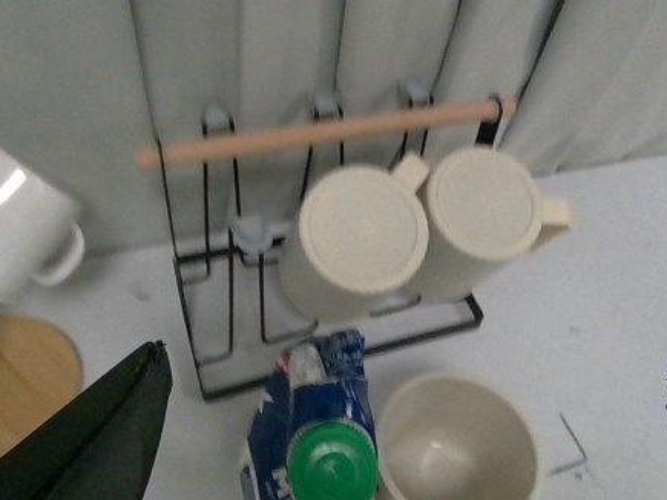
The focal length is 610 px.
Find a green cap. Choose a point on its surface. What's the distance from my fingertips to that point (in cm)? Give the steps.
Where the fingertips would meet: at (406, 348), depth ≈ 10.2 cm
Green cap: at (333, 474), depth ≈ 20.2 cm
Forward = object depth − fingertip depth = 20.2 − 10.2 = 10.0 cm
Right of the fingertips ≈ -1.5 cm
Down from the fingertips ≈ 6.3 cm
Distance = √(forward² + right² + down²) = √(10.0² + (-1.5)² + 6.3²) = 11.9 cm
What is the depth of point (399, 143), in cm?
48.4
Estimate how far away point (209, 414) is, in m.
0.424
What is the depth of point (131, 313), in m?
0.471
